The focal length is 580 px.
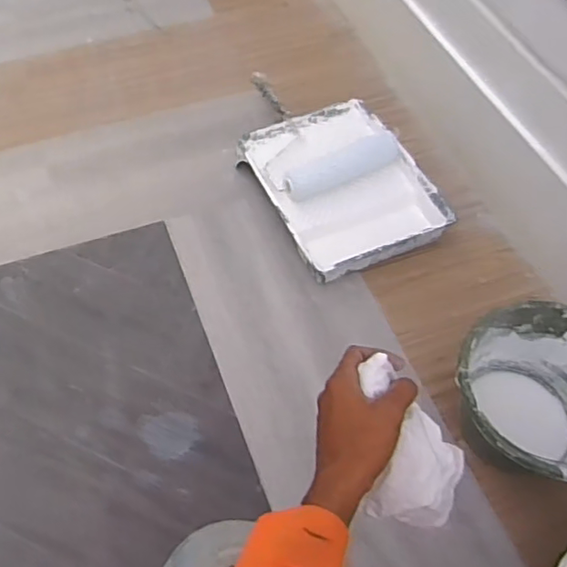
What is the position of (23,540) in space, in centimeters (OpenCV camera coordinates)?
(-37.2, 36.7, 78.8)

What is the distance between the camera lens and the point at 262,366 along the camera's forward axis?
955 millimetres

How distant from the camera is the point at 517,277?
1.10m

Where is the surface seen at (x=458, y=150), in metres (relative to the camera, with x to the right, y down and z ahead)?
(0.348, -0.267, 1.222)

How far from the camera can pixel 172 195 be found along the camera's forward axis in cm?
114.7

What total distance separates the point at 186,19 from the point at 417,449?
1.29 metres

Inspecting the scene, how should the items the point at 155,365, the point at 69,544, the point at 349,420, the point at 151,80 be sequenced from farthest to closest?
the point at 151,80 > the point at 155,365 > the point at 69,544 > the point at 349,420

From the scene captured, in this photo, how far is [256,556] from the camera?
1.435ft

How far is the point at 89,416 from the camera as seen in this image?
0.92 m

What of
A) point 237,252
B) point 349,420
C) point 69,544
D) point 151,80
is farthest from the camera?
point 151,80

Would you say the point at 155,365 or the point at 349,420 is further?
the point at 155,365

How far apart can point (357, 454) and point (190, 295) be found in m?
0.62

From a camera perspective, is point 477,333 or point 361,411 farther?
point 477,333

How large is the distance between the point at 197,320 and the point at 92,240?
10.53 inches

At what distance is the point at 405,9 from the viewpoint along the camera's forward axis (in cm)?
126.8

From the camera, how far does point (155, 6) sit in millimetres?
1472

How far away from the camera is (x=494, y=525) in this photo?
2.848 feet

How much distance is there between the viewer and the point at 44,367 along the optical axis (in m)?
0.99

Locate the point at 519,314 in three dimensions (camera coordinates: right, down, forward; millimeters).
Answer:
(340, 47, 895)

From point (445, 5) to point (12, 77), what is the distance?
978 mm

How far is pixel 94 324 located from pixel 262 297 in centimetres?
30.6

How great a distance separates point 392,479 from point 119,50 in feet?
4.18
